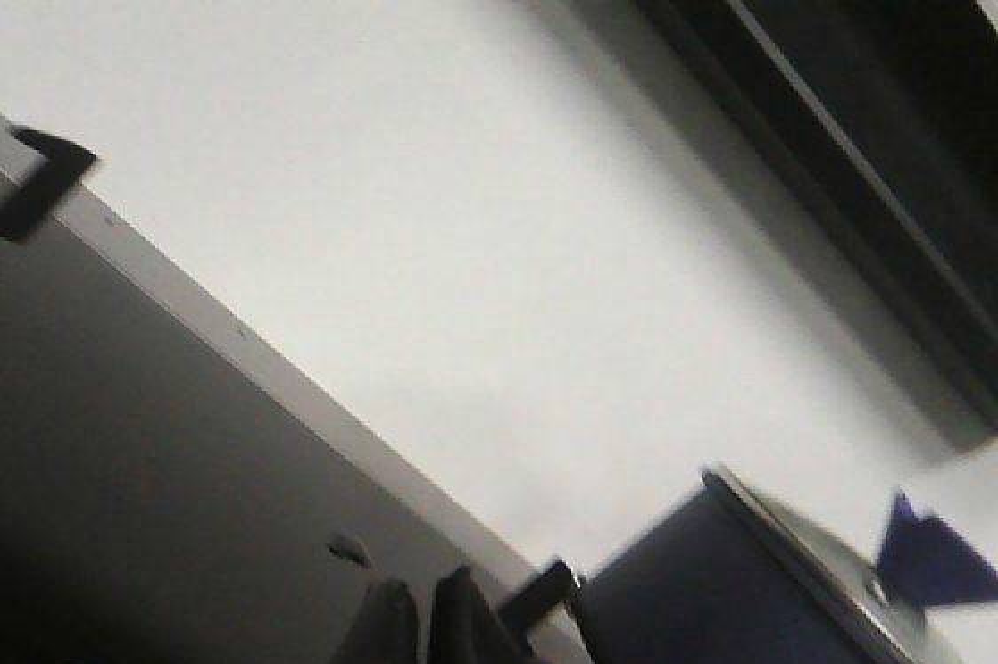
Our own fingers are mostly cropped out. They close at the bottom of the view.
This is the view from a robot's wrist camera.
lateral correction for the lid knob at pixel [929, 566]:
right
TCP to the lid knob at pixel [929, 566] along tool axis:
199mm
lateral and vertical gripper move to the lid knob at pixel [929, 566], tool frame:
197mm to the right, 112mm down
